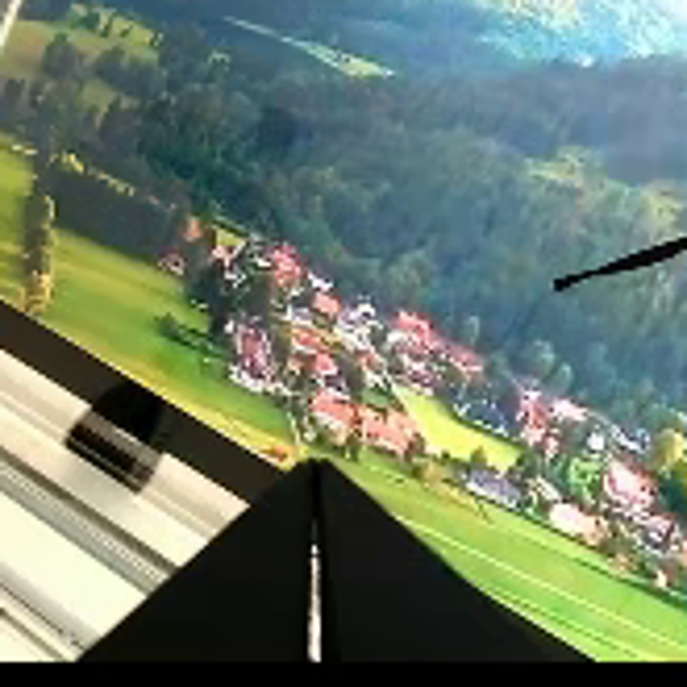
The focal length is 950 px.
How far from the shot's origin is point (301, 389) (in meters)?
0.572

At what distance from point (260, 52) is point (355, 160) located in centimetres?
10.0

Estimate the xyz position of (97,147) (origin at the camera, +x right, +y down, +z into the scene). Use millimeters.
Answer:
(-164, -131, 633)

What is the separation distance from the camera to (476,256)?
53.9cm

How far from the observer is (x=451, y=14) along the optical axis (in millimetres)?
562

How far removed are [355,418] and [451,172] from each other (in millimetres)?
151

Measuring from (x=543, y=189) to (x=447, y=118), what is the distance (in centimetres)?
7.1

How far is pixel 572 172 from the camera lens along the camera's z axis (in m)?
0.528

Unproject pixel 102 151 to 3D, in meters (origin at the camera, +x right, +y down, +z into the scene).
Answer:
(-0.161, -0.128, 0.632)

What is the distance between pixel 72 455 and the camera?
0.636m

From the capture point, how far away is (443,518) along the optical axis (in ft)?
1.767

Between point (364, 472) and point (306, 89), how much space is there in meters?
0.236

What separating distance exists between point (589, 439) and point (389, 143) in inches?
8.02

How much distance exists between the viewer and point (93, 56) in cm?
64.1

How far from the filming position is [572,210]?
525 millimetres

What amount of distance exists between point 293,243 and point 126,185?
12.8 cm

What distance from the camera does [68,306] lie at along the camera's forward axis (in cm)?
63.4

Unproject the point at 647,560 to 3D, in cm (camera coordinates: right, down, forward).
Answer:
(15.6, 11.1, 50.0)
